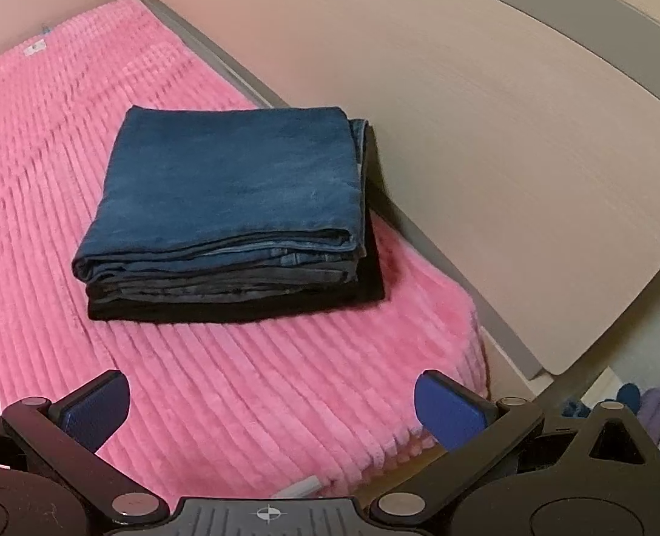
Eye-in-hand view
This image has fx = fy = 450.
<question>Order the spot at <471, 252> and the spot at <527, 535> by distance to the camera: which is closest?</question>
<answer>The spot at <527, 535>, by the look of it.</answer>
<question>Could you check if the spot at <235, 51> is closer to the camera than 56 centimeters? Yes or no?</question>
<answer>No.</answer>
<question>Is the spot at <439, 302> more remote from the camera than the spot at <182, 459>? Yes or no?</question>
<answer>Yes.</answer>
